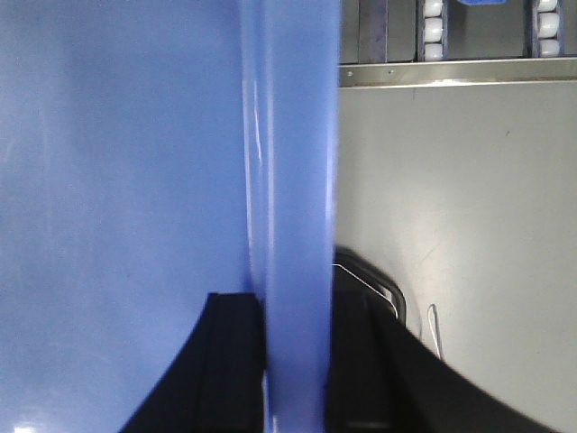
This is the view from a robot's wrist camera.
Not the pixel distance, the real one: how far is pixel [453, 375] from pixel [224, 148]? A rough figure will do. Going straight from pixel [453, 375] to pixel [224, 148] covers 0.12 m.
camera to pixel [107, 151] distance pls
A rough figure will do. The depth of pixel [107, 151] is 0.18 m.
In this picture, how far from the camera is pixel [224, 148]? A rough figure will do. The image puts pixel [224, 148] at a depth of 0.17 m.
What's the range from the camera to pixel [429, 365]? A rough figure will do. The image puts pixel [429, 365] at a depth of 0.08 m.
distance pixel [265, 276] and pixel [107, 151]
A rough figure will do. As the crow flies, pixel [265, 276] to pixel [107, 151] is 0.11 m.
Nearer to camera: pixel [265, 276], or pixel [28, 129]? The nearer to the camera, of pixel [265, 276] and pixel [28, 129], is pixel [265, 276].
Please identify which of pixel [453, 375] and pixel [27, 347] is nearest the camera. Between pixel [453, 375] and pixel [27, 347], the one that comes first in depth is pixel [453, 375].
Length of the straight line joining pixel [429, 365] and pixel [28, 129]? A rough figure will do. The real-world distance between pixel [429, 365] and pixel [28, 129] is approximately 0.17 m.
